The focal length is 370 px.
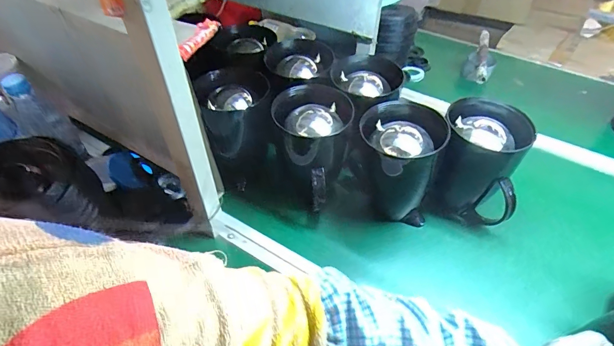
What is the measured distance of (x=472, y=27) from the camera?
1.588 metres

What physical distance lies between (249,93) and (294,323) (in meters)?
0.450

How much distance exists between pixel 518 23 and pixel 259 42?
4.357 ft

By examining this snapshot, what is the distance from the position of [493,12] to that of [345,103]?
127.5 cm

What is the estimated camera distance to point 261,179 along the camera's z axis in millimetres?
727

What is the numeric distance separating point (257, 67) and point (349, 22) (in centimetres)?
39.7

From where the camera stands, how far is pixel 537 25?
5.181ft

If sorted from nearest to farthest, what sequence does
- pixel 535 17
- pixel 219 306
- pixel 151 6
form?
1. pixel 219 306
2. pixel 151 6
3. pixel 535 17

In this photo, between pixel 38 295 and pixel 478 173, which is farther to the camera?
pixel 478 173

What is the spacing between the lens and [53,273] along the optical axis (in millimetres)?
183

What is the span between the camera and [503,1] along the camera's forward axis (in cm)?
148.2

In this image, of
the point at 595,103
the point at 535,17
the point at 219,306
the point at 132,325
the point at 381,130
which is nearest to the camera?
the point at 132,325

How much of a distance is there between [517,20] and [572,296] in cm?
136.0

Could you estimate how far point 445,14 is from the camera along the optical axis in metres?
1.519

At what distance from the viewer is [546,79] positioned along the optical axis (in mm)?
975

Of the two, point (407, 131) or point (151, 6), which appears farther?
point (407, 131)

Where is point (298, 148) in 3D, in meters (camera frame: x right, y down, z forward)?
(-0.016, -0.044, 0.657)

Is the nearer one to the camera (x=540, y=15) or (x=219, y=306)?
(x=219, y=306)

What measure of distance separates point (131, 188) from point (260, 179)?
233 mm

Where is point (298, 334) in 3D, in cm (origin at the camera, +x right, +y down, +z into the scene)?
(-0.6, 11.9, 27.3)

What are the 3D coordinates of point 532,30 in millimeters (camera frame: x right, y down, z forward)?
(977, -617, 1594)

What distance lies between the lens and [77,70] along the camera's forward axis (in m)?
0.597

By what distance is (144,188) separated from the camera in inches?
26.04
